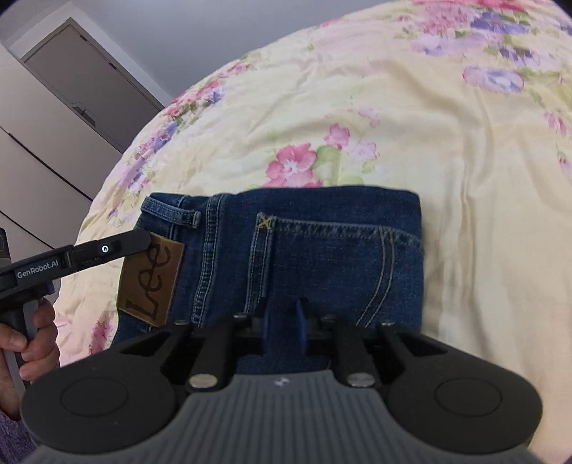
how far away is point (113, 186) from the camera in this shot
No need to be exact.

Approximately 68 cm.

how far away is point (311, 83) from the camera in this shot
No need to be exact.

Approximately 37 cm.

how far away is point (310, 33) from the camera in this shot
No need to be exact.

Approximately 54 cm.

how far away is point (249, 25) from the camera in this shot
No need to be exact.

Approximately 150 cm.

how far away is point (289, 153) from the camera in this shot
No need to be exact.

Approximately 32 cm.

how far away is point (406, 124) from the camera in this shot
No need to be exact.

Approximately 23 cm.

